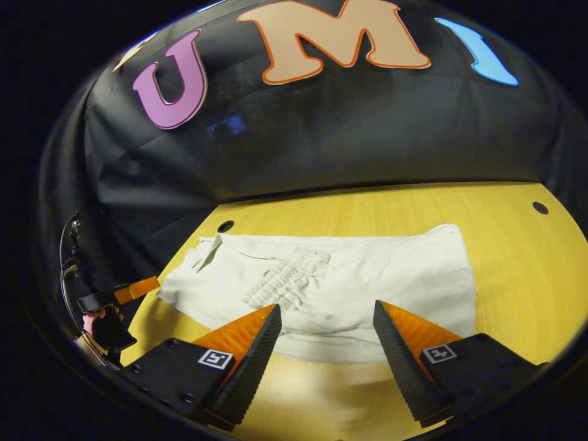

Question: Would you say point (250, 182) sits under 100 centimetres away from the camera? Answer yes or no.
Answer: yes

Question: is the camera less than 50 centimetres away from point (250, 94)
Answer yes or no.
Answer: yes

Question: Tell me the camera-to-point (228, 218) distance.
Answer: ~57.3 centimetres

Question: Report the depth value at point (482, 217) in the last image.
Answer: ~25.4 centimetres

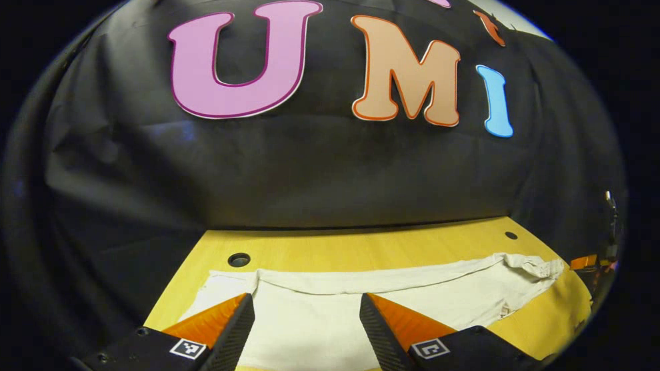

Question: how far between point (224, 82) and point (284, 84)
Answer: ~9.4 centimetres

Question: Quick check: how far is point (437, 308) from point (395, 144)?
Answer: ~31.3 centimetres

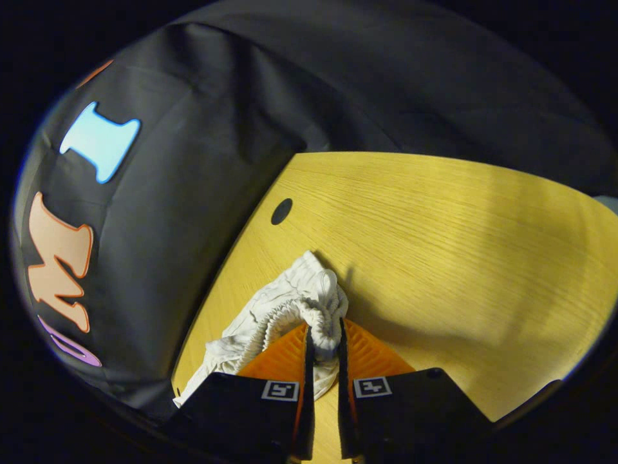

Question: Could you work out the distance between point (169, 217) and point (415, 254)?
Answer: ~40.9 centimetres

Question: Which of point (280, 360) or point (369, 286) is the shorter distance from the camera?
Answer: point (280, 360)

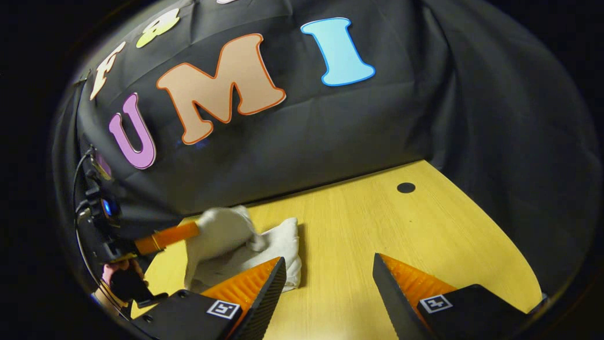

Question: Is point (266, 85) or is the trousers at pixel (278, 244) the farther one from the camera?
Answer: point (266, 85)

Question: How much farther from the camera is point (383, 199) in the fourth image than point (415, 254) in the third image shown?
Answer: 32.1 centimetres

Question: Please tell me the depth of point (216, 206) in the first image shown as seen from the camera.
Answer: ~65.6 centimetres

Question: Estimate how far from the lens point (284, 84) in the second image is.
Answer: ~28.1 centimetres

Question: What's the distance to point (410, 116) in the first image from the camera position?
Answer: ~30.7 centimetres

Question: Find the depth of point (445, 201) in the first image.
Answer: ~33.3 centimetres

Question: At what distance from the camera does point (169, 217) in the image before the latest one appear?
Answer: ~33.6 centimetres

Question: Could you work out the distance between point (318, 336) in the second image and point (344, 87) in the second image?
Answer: ~39.7 centimetres

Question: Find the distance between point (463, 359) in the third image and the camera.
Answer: ~7.5 centimetres

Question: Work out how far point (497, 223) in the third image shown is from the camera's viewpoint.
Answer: ~10.4 centimetres

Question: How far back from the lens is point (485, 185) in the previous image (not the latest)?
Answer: ~12.2 centimetres

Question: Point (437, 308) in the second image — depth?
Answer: ~24.2 centimetres

